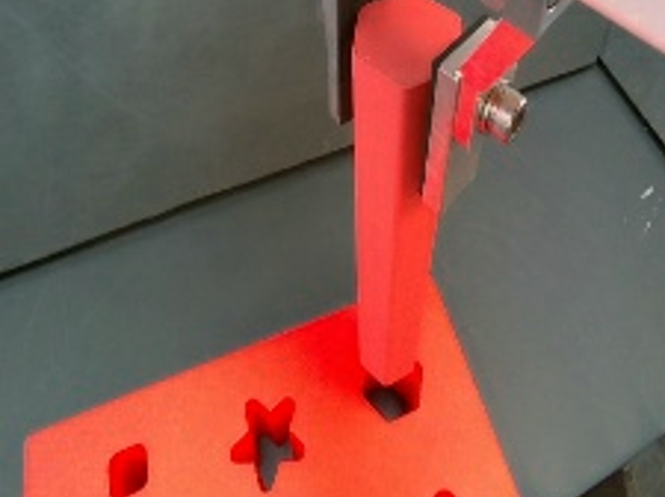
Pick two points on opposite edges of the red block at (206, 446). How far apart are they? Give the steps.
True span ≈ 24.0 cm
Edge pixels: (28, 446), (498, 446)
Apparent span = 498 − 28 = 470 px
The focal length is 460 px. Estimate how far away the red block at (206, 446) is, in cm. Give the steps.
Distance from the camera = focal length × true span / apparent span = 460 × 24.0 / 470 = 23.5 cm
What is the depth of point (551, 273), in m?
0.356
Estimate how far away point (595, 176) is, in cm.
40.4
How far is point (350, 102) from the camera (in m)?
0.148
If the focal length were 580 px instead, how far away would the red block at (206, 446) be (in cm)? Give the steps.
Distance from the camera = focal length × true span / apparent span = 580 × 24.0 / 470 = 29.6 cm
